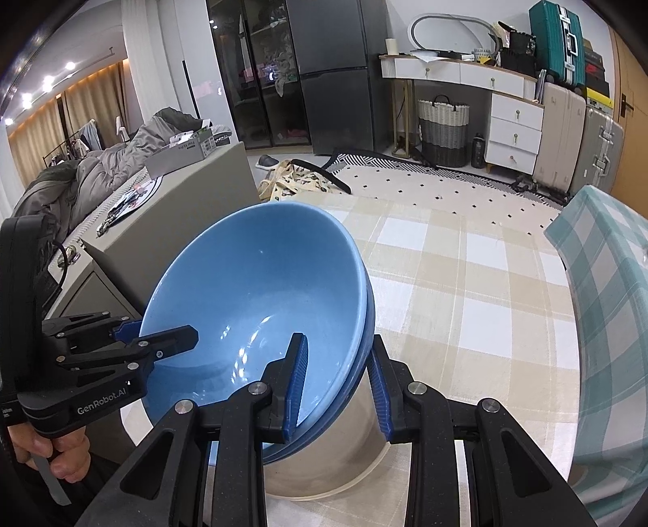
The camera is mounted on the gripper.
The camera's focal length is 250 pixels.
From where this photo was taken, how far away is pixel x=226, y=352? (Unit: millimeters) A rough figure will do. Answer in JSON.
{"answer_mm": 183}
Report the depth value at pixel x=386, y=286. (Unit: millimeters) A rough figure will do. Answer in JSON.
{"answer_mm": 324}
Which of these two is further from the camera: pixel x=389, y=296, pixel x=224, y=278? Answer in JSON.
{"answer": "pixel x=389, y=296"}
